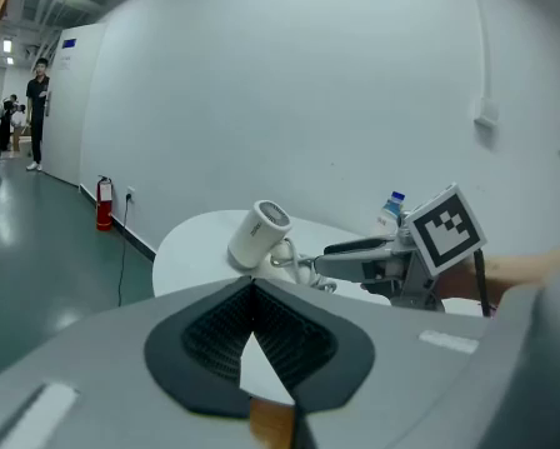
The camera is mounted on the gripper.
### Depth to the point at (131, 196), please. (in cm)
About 113.3 cm.

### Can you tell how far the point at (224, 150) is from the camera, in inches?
About 31.9 in.

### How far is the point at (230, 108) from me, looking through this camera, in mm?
About 738 mm.

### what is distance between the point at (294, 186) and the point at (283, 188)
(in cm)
About 4.8 cm.

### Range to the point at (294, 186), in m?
About 0.765 m.

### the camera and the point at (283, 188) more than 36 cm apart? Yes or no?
Yes.

